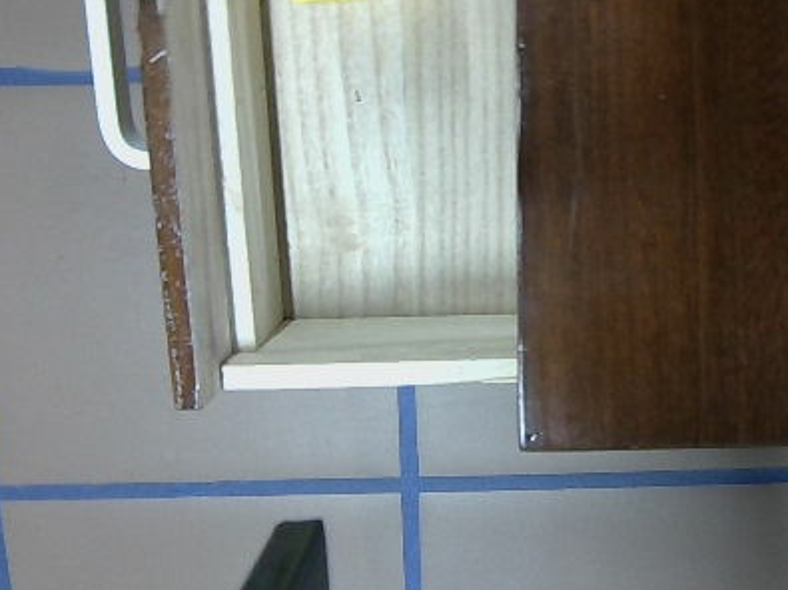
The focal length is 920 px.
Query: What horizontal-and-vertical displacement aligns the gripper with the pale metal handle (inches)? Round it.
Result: 7 inches to the left; 2 inches up
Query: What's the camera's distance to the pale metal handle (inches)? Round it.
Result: 13 inches
